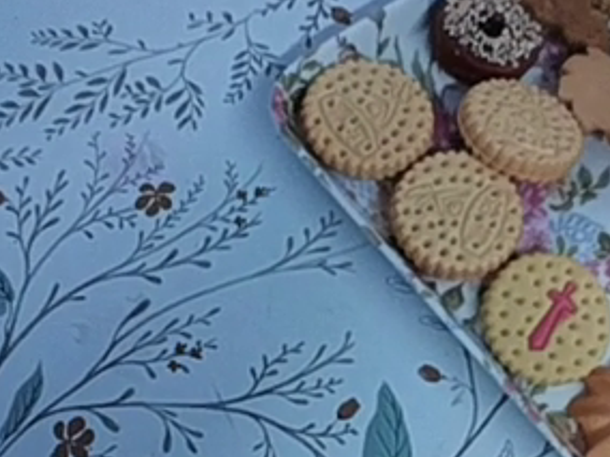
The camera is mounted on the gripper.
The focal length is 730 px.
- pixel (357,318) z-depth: 0.251 m
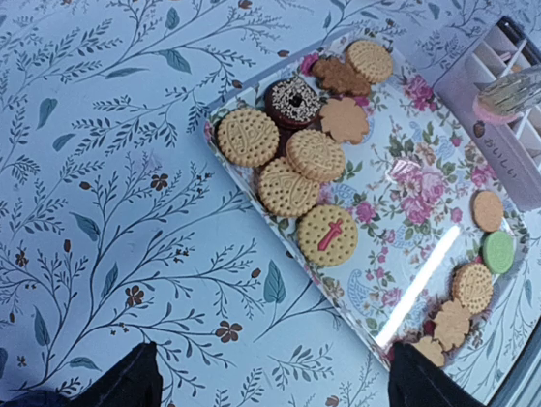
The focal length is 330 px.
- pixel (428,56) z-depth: 0.319 m
